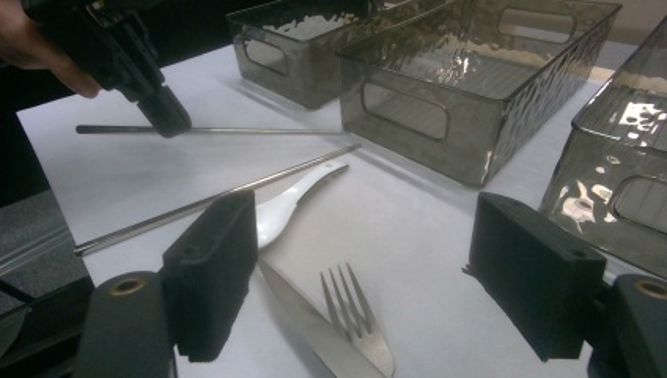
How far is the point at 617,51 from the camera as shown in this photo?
1.446 feet

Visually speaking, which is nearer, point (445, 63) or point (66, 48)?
point (66, 48)

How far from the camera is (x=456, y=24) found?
16.62 inches

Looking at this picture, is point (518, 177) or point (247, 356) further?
point (518, 177)

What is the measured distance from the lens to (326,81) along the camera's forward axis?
1.209 ft

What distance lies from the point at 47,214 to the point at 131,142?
3.637 feet

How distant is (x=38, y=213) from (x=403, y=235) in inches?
55.31

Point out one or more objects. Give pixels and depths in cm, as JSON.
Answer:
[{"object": "fork", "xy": [357, 326], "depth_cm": 19.0}]

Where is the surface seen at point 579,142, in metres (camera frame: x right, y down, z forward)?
(0.137, -0.026, 0.188)

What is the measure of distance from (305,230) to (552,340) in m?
0.189

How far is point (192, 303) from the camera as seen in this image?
65mm

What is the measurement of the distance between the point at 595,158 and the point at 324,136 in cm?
21.8

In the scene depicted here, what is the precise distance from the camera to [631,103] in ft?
1.128

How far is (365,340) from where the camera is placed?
18.3cm

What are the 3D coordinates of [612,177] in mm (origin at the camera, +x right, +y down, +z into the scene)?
(153, -6, 186)

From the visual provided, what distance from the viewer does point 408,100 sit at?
10.37 inches

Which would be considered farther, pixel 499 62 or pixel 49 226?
pixel 49 226

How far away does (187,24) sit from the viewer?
1.009 m
